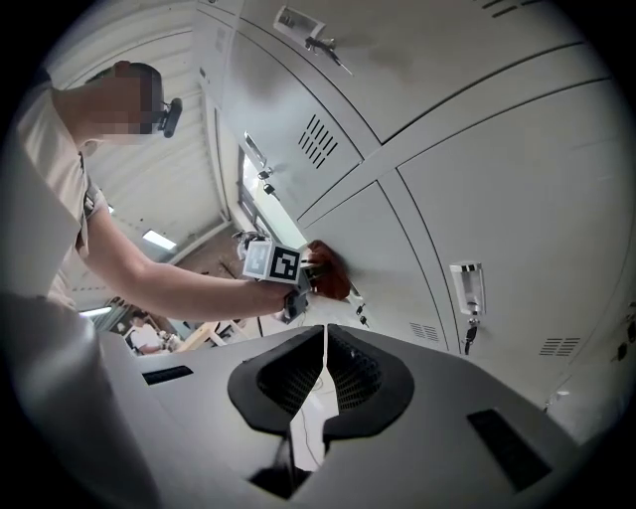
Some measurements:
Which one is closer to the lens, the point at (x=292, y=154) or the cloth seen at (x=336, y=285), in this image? the point at (x=292, y=154)
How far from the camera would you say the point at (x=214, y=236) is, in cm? ~380.5 cm
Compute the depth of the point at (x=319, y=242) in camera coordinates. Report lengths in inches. ~13.9 in
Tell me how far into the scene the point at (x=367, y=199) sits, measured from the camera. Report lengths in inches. ~7.7 in
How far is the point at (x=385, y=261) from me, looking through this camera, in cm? ~24.6 cm
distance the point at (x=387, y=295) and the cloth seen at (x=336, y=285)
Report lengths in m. ~0.130 m
